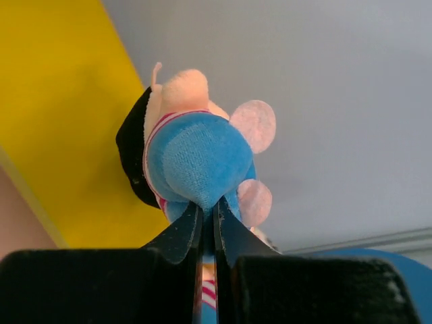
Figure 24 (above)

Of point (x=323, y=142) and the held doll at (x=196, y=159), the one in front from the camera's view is the held doll at (x=196, y=159).
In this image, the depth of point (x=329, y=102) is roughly 0.373 metres.
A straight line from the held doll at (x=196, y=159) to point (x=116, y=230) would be 0.150 metres long.
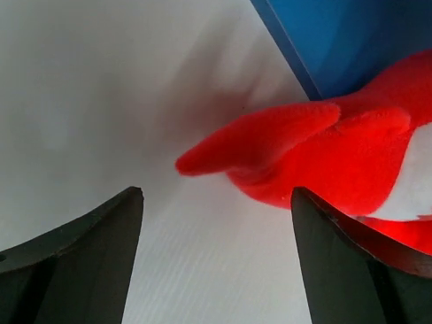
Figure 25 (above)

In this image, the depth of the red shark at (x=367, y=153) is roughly 0.167 metres.
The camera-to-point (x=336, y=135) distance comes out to 0.161 metres.
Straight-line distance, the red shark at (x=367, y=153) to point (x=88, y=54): 0.136 metres.
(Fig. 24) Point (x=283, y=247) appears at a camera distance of 0.550 metres.
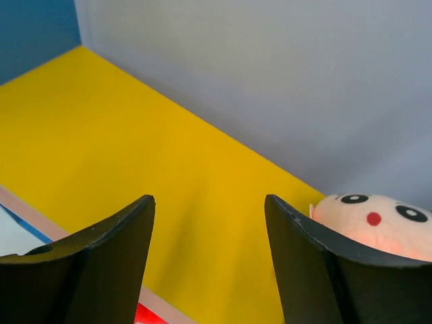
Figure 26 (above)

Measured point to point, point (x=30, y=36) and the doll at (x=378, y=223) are 0.397 metres apart.
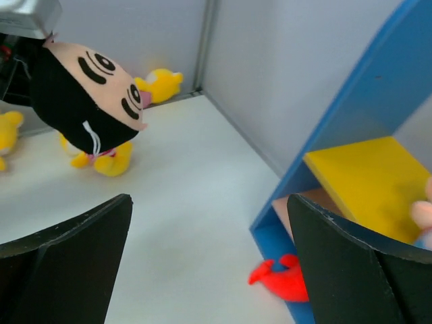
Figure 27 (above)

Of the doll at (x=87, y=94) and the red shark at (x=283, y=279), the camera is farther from the red shark.
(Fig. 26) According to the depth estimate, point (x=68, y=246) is 0.077 metres from the camera.
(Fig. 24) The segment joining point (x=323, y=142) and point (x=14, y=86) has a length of 0.381 metres.
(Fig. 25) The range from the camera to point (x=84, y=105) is 0.149 metres.
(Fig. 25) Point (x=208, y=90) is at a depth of 0.182 metres.
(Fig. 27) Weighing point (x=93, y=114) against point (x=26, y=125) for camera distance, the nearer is point (x=93, y=114).
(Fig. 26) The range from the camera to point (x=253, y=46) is 0.315 metres.
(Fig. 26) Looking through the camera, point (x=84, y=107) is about 0.309 metres away.
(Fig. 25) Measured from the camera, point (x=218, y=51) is 0.181 metres away.
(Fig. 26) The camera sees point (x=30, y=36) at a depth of 0.292 metres.
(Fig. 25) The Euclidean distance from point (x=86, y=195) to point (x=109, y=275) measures 0.061 metres.
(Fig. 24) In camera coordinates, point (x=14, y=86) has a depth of 0.189 metres.
